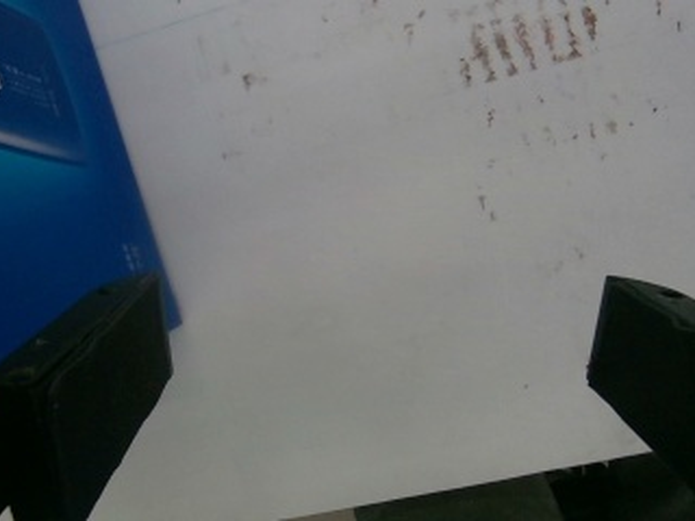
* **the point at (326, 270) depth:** 27 centimetres.
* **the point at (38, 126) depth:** 19 centimetres.
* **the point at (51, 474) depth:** 6 centimetres.
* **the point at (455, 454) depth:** 28 centimetres.
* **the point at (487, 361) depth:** 27 centimetres.
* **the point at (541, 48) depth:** 25 centimetres.
